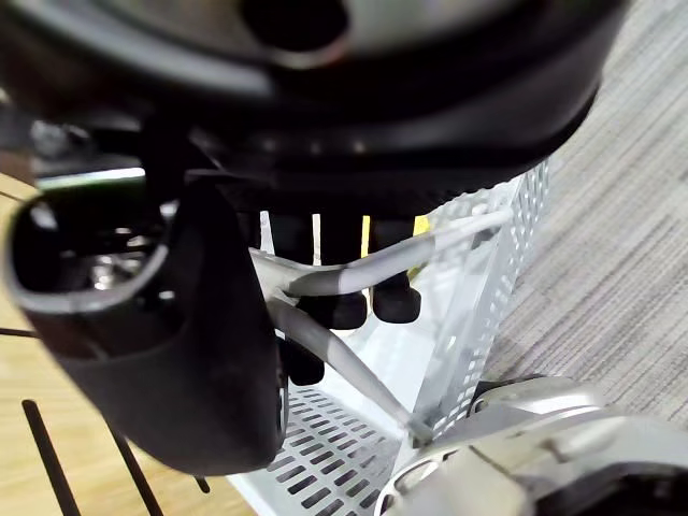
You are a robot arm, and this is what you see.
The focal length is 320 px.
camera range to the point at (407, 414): 6 in.
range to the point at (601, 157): 24 in.
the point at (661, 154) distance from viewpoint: 23 in.
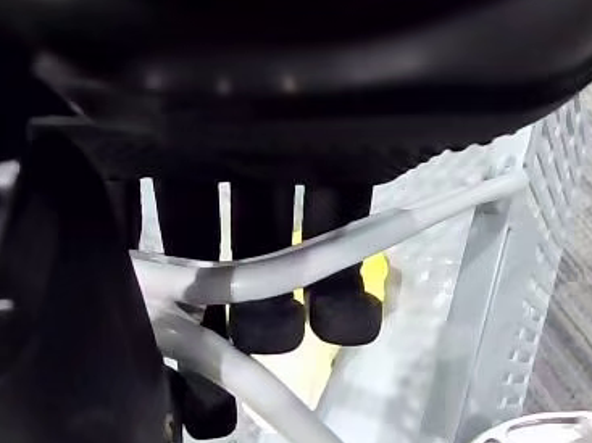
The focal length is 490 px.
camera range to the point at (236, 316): 5 in.
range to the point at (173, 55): 2 in.
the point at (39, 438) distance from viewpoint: 2 in.
